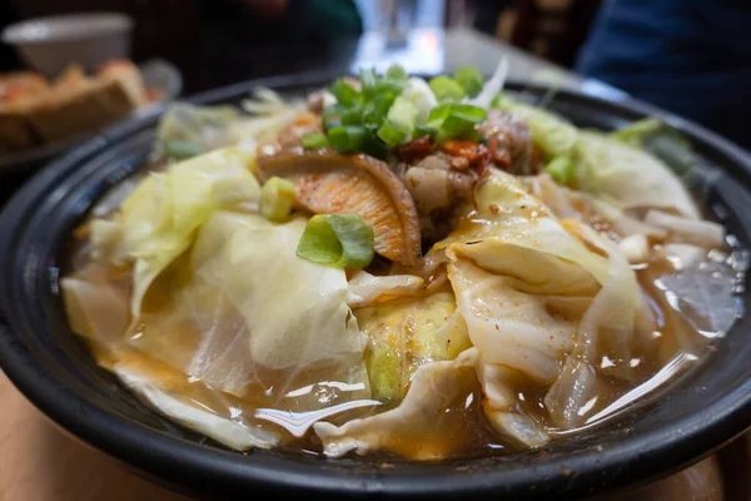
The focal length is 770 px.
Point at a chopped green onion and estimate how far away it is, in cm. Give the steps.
Location: (337, 241)
Endpoints: (301, 238), (372, 243)
Apparent size = sqrt((372 - 301)**2 + (243 - 238)**2) = 71 px
Physical size ~ 1.7 cm
Depth = focal length * physical size / apparent size = 770 * 1.7 / 71 = 18.4 cm
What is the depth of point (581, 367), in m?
0.170
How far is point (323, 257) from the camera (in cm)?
18.1
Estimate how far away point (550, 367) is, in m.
0.169
